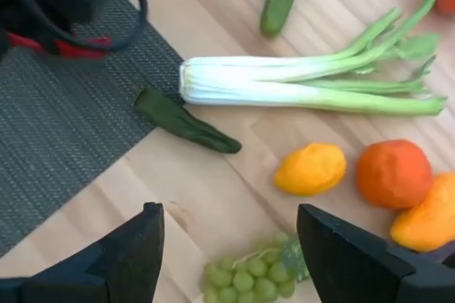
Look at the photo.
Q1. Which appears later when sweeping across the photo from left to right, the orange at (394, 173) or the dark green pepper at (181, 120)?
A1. the orange

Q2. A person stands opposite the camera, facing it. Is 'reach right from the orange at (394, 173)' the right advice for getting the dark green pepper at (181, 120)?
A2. yes

